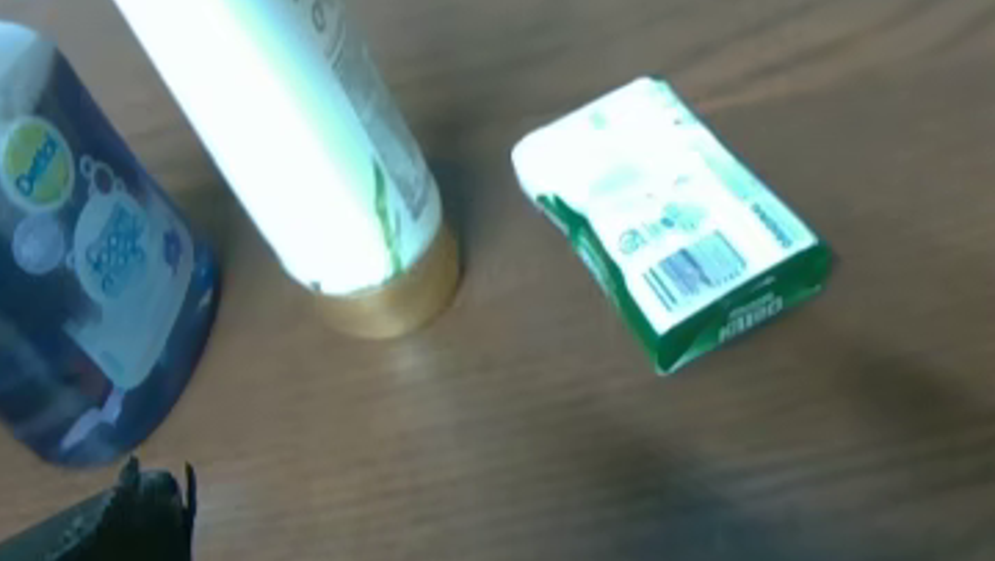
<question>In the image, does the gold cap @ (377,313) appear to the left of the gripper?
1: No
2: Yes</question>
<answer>2: Yes</answer>
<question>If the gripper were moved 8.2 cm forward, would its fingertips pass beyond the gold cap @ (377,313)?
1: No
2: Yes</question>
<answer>1: No</answer>
